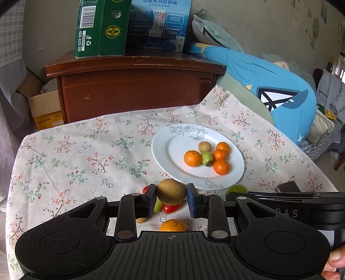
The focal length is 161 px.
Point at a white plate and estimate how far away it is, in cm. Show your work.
Pixel: (172, 151)
Endpoints: (152, 139), (244, 173)
Apparent size = √((244 − 152)² + (173 − 139)²) = 98 px
Physical size ≈ 20.3 cm
Distance from the camera = focal length × physical size ÷ apparent size = 161 × 20.3 ÷ 98 = 33.4 cm
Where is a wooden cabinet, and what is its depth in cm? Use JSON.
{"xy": [138, 90], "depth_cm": 38.9}
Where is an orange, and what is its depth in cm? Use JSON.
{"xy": [172, 225], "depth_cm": 18.5}
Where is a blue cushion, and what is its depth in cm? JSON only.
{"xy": [276, 94], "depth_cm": 31.2}
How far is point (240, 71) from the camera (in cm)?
39.1
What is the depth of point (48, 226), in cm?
5.2
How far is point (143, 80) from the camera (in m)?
0.375
